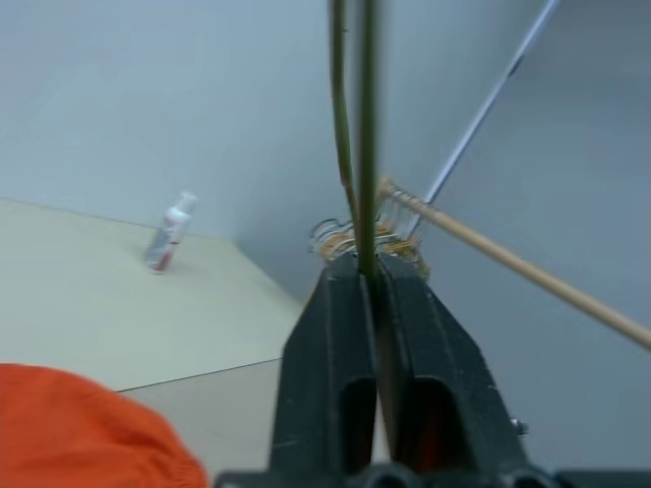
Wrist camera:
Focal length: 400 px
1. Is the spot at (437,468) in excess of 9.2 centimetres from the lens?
no
